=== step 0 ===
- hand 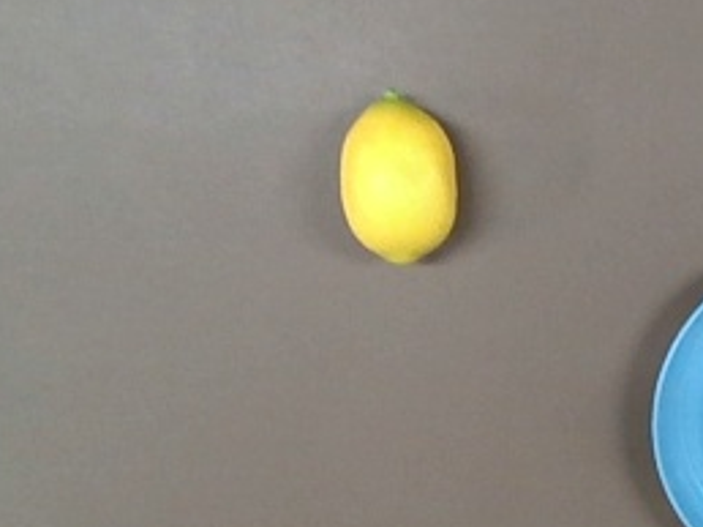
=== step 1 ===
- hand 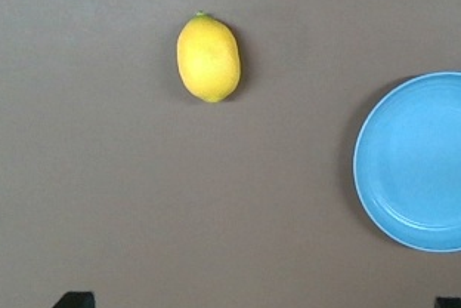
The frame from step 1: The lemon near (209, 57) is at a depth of 560 mm.
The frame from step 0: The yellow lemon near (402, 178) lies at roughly 546 mm from the camera.
